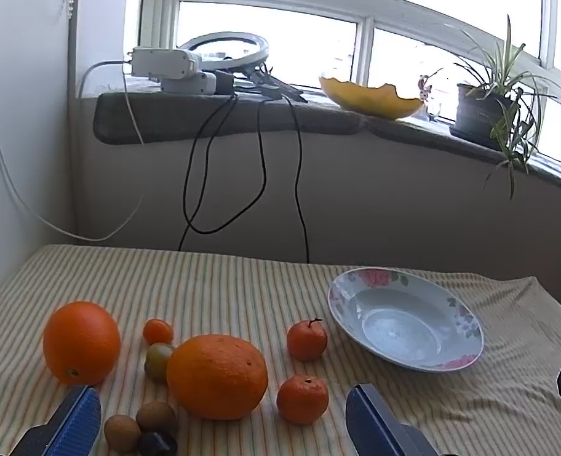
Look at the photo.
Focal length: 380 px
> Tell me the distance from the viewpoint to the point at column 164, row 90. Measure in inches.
It's roughly 23.4 inches from the lens.
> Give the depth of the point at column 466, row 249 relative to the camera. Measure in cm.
70.3 centimeters.
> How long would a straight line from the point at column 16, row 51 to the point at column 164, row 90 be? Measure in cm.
Looks like 28.2 centimeters.
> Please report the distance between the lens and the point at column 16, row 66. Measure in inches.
It's roughly 13.5 inches from the lens.
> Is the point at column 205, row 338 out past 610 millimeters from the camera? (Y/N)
N.
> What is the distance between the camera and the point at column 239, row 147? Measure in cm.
Somewhere near 57.5 centimeters.
